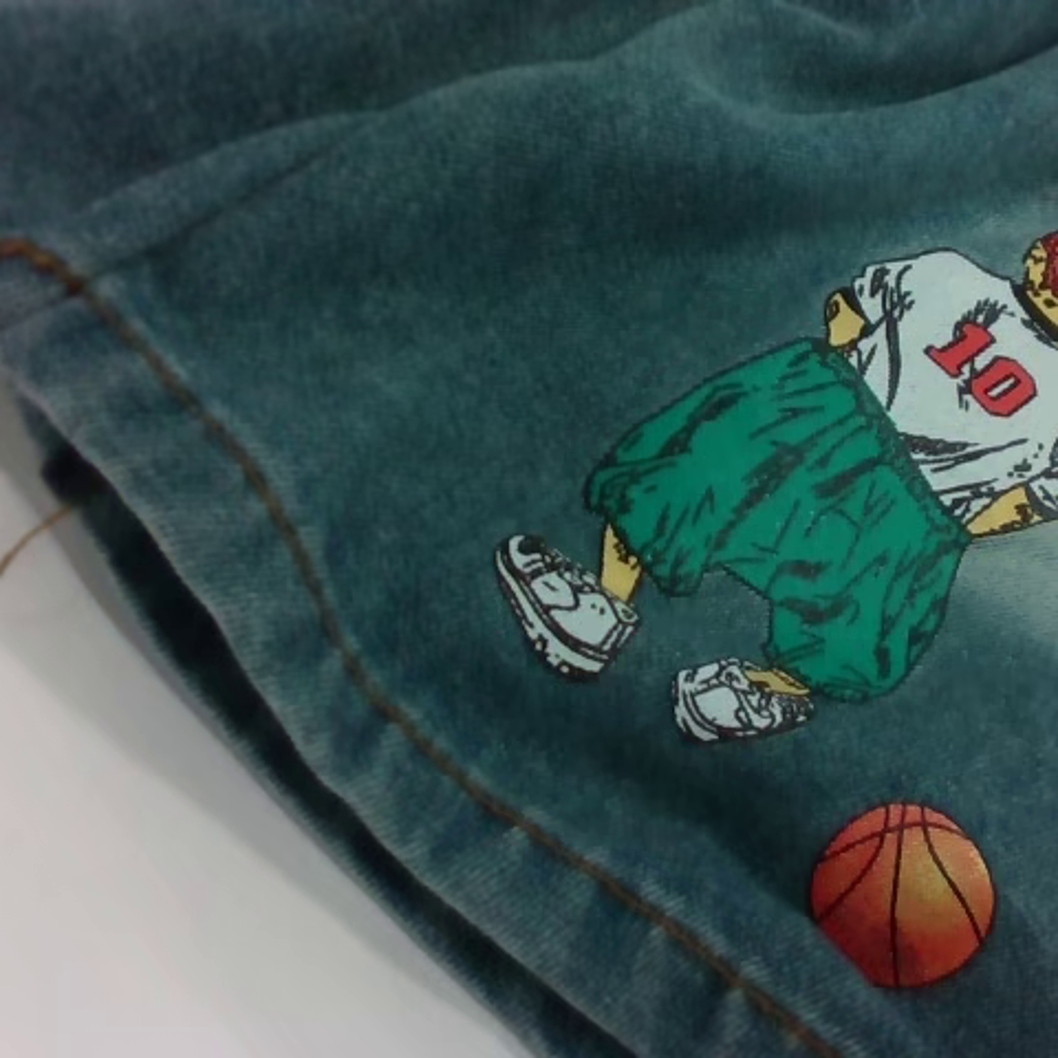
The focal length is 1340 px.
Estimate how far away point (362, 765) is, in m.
0.176
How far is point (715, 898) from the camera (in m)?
0.188
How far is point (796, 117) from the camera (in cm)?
23.7
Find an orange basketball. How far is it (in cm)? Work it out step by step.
Location: (900, 893)
Opposite edges: (841, 830), (971, 960)
Size in the image = sqrt((971 - 841)^2 + (960 - 830)^2) = 184 px
Physical size ≈ 2.7 cm
Depth = focal length * physical size / size in the image = 1340 * 2.7 / 184 = 19.7 cm
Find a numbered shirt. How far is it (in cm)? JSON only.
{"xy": [997, 402], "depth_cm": 24.8}
